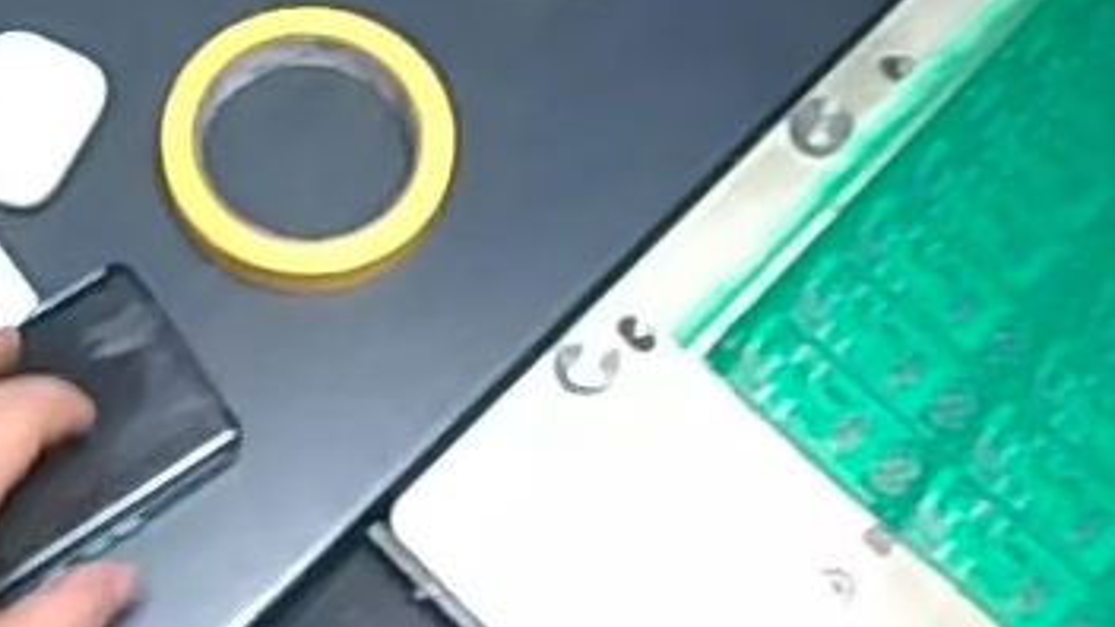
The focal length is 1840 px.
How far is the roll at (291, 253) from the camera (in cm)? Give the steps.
Endpoints: (156, 144), (459, 144)
Physical size: about 10.4 cm
Size in pixels = 459 - 156 = 303 px
Distance from the camera = focal length * physical size / size in pixels = 1840 * 10.4 / 303 = 63.2 cm
